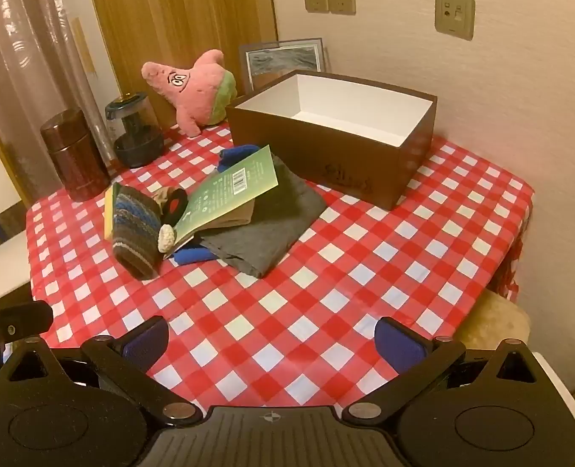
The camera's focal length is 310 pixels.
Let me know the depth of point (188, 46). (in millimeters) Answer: Its depth is about 698 millimeters.
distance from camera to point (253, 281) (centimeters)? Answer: 42.0 centimeters, roughly.
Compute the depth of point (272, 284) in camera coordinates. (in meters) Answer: The camera is 0.414 meters from point (272, 284).
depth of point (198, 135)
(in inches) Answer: Looks like 29.0 inches.
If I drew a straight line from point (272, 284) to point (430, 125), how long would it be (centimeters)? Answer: Somewhere around 41.4 centimeters.
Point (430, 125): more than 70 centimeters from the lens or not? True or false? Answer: false
